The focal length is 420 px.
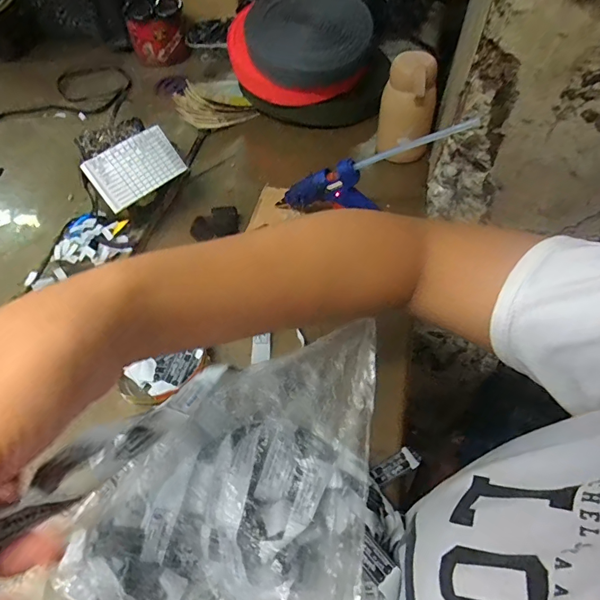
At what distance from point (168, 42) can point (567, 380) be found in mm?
888

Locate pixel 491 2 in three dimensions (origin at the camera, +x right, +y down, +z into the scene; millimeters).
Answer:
(162, -252, 355)

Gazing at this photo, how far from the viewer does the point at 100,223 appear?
535mm

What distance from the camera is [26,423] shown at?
12.7cm

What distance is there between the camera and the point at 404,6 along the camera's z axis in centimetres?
87.1

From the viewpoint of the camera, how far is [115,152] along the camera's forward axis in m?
0.480

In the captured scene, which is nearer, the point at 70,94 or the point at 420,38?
the point at 70,94

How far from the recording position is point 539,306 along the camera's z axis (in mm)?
220

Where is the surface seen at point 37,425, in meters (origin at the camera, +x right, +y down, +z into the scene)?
(-0.081, 0.039, 0.129)

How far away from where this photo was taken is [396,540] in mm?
332

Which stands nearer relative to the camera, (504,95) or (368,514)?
(368,514)

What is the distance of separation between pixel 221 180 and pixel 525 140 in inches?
15.80

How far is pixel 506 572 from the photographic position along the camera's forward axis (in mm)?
196

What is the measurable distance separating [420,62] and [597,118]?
0.244 m

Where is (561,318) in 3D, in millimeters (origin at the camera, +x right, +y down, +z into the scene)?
(133, 10, 213)

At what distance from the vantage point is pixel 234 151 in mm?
723

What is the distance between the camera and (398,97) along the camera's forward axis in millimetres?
573

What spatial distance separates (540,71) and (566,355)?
279 millimetres

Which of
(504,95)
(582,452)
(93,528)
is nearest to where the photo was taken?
(582,452)

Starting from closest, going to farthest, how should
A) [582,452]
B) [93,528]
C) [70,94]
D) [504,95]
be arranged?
1. [582,452]
2. [93,528]
3. [504,95]
4. [70,94]

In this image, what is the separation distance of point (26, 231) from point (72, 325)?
20.65 inches

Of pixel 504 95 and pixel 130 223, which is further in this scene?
pixel 130 223

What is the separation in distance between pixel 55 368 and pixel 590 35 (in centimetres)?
44.5
